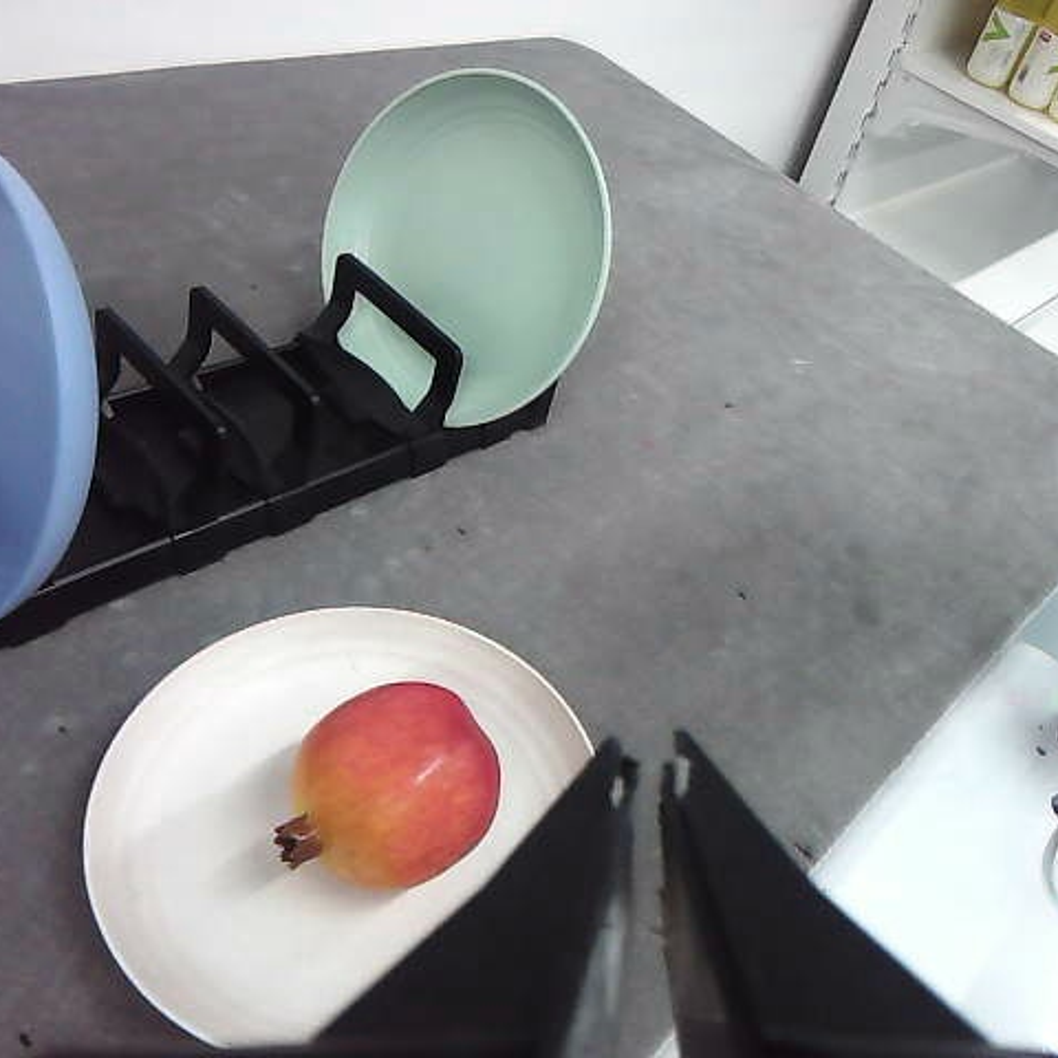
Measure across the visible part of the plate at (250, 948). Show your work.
Physical size ≈ 19.5 cm
Edges: (119, 963), (483, 640)
Size in the image = √((483 − 119)² + (963 − 640)²) = 487 px
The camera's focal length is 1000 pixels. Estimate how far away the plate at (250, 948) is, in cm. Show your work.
Depth = focal length × physical size / size in the image = 1000 × 19.5 / 487 = 40.0 cm
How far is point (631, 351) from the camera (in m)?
0.742
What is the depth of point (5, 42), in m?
0.740
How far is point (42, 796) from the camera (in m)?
0.398
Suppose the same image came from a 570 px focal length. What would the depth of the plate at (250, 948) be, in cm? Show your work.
Depth = focal length × physical size / size in the image = 570 × 19.5 / 487 = 22.8 cm
